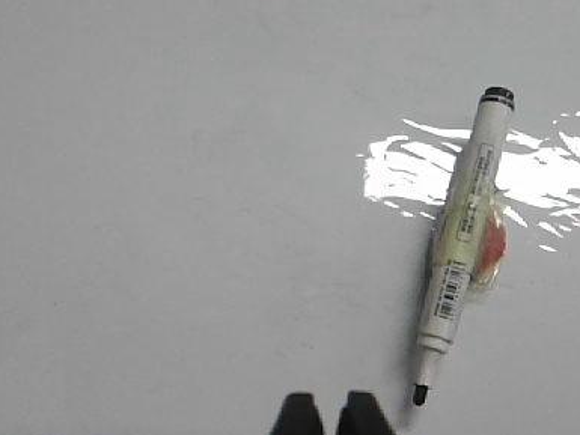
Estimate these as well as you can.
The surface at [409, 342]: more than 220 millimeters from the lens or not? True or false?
True
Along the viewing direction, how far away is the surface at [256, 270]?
Roughly 311 millimeters
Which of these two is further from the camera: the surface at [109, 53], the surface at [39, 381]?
The surface at [109, 53]
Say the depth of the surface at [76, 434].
Roughly 285 millimeters
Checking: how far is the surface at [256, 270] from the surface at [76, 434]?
Roughly 93 millimeters
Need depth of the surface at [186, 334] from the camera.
Roughly 300 millimeters
